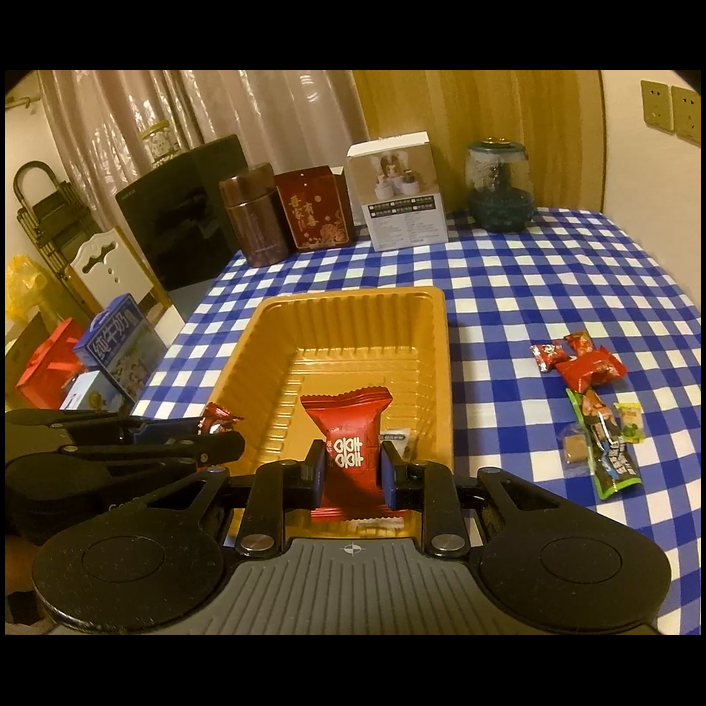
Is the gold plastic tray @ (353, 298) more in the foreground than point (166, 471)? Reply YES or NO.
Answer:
NO.
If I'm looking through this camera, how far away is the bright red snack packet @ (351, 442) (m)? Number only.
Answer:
0.136
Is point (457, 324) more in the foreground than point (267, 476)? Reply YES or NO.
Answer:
NO.
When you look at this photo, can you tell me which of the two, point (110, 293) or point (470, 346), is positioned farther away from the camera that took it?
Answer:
point (110, 293)
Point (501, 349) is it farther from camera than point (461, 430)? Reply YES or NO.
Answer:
YES.
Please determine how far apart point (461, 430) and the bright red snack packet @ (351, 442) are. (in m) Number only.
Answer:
0.178
